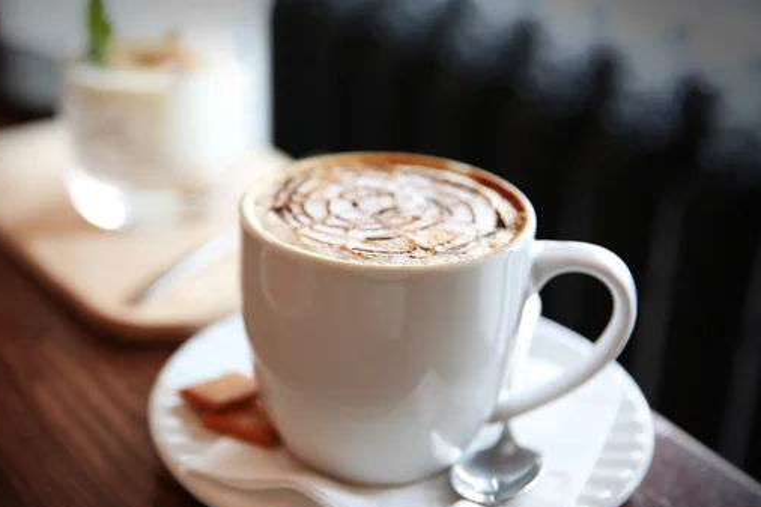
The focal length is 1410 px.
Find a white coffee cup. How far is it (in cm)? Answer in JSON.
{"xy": [403, 343], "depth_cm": 40.8}
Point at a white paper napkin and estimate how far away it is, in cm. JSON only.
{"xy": [435, 498], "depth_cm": 43.0}
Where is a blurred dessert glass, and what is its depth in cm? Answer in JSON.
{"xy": [152, 130], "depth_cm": 60.3}
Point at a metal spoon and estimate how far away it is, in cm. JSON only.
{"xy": [506, 453], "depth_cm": 44.3}
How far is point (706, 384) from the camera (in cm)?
65.1
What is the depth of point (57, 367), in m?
0.519
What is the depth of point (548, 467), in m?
0.438
